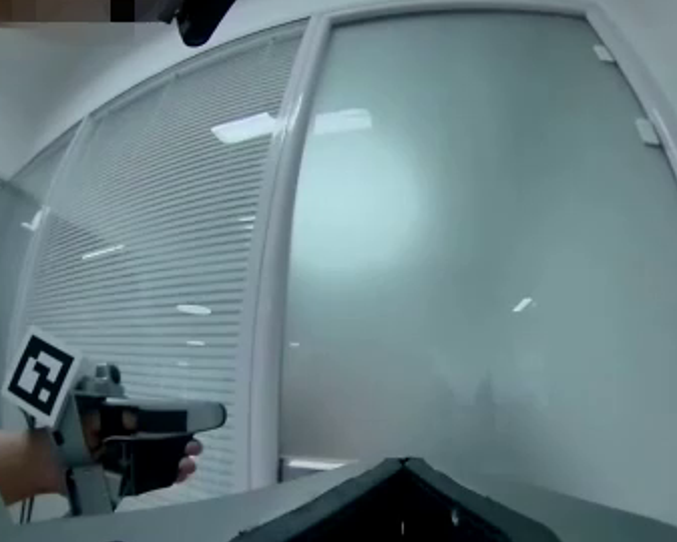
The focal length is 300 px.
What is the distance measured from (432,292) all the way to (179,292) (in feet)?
1.755

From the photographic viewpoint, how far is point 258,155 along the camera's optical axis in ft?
2.375

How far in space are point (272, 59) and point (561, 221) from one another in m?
0.957

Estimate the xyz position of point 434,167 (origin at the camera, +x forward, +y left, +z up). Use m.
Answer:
(0.635, -0.205, 0.232)

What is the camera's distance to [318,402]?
525 millimetres

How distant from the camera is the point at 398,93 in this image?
751 mm

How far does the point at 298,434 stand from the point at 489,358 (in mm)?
375

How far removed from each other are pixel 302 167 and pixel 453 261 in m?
0.417

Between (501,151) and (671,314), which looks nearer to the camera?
(671,314)

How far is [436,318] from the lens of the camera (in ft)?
1.700

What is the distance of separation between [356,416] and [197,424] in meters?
0.326

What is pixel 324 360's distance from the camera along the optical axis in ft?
1.807

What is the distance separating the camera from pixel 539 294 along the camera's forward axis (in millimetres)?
477

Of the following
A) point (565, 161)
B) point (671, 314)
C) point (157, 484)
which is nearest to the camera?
point (157, 484)

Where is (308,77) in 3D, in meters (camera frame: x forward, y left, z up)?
(0.813, 0.098, 0.551)

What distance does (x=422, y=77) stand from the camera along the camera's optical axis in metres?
0.756

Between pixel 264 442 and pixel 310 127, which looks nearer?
pixel 264 442

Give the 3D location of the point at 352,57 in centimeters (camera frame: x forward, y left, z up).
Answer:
(86.1, -2.4, 66.4)

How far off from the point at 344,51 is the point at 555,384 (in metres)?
1.076

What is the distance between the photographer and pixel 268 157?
70.6 cm

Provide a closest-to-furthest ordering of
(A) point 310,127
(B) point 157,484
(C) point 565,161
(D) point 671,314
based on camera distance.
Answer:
(B) point 157,484
(D) point 671,314
(C) point 565,161
(A) point 310,127

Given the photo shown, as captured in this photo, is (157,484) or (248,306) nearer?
(157,484)

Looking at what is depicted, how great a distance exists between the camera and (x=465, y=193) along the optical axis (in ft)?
1.944
